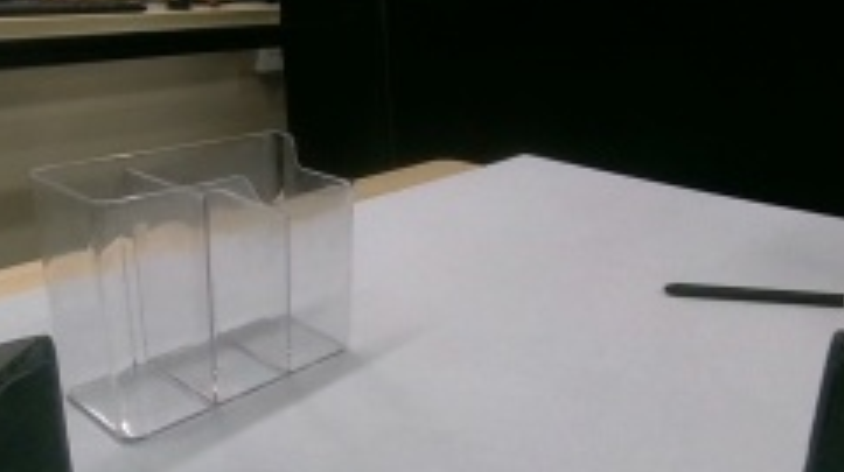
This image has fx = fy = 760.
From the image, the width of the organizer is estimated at 13.1 cm.
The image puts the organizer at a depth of 28.9 cm.
